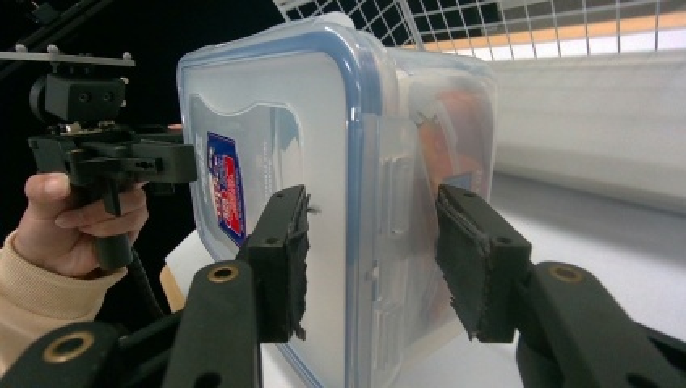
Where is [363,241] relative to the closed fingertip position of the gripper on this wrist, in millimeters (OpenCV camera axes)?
(-4, 5, -24)

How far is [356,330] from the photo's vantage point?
0.093m

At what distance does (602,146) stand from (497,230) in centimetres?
26.0

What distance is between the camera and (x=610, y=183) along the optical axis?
25.0 centimetres

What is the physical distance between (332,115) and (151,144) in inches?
6.71

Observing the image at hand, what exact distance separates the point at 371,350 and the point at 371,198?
0.041 meters

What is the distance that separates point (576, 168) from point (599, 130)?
0.043 metres

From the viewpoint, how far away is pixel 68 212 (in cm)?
26.2

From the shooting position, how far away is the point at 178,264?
516 mm

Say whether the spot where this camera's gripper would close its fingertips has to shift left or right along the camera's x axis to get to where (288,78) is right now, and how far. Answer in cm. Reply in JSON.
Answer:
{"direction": "left", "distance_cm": 2.6}

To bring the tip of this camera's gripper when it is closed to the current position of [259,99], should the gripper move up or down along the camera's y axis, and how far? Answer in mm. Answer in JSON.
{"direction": "up", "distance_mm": 47}

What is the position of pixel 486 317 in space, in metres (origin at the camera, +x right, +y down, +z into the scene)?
(0.031, 0.027, 0.075)

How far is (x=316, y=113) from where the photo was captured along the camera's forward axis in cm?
9.9

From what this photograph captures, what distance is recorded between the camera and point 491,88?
0.123m

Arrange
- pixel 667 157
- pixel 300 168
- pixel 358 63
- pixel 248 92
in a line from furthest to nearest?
1. pixel 667 157
2. pixel 248 92
3. pixel 300 168
4. pixel 358 63

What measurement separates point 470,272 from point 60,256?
0.350 metres

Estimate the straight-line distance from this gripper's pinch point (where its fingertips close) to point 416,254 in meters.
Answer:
0.021

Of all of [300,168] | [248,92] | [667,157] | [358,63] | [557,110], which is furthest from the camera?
[557,110]

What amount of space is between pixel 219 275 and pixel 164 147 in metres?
0.179

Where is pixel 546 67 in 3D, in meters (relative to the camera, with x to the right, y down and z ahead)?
(0.214, -0.133, 0.367)

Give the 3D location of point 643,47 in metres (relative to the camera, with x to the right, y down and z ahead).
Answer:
(0.276, -0.134, 0.320)

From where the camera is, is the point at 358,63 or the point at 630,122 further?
the point at 630,122

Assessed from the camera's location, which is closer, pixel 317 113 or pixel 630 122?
pixel 317 113

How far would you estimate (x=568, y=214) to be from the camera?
25.8 cm

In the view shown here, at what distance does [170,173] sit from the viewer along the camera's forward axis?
0.709 feet

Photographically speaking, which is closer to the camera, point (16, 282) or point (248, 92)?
point (248, 92)

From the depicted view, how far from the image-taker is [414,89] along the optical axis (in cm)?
9.2
